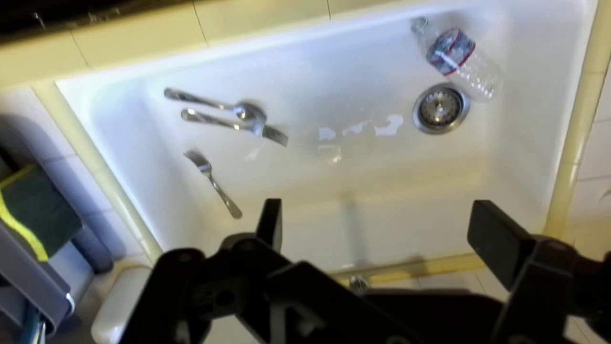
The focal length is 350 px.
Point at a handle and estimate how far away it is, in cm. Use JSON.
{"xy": [234, 210], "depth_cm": 81.3}
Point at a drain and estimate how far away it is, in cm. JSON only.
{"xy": [442, 103], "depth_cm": 69.3}
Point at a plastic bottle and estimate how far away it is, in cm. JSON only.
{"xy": [452, 55], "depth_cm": 59.1}
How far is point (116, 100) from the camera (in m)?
0.569
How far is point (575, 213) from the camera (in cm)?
63.6
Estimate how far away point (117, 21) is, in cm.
41.3
